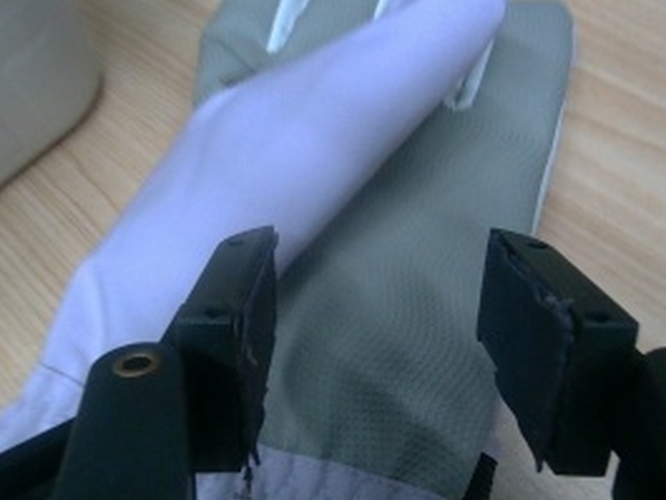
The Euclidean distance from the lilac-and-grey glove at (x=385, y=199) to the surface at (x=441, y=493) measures 0.059 meters.
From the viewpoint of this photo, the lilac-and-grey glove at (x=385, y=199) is 0.117 meters away.
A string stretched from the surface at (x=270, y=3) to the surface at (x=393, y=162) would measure 0.085 meters.
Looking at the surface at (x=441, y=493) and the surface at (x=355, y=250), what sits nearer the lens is the surface at (x=441, y=493).
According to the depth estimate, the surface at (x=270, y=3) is 0.176 meters from the camera.
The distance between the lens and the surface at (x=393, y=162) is 0.126 meters.
